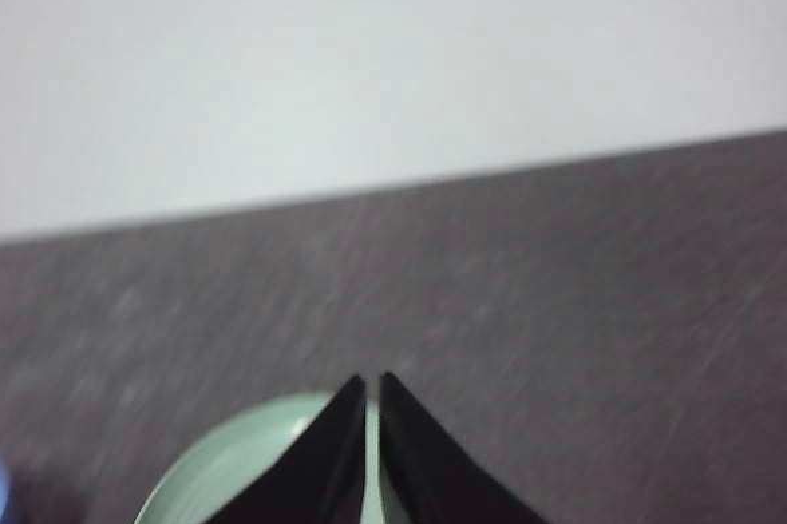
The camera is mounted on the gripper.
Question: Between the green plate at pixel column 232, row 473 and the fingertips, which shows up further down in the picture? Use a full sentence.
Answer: The green plate at pixel column 232, row 473 is further down in the picture.

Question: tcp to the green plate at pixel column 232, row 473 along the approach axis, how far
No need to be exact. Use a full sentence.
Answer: Looking down the gripper's axis, the fingertips are behind the green plate at pixel column 232, row 473 by 0.25 m.

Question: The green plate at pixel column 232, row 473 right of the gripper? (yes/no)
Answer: no

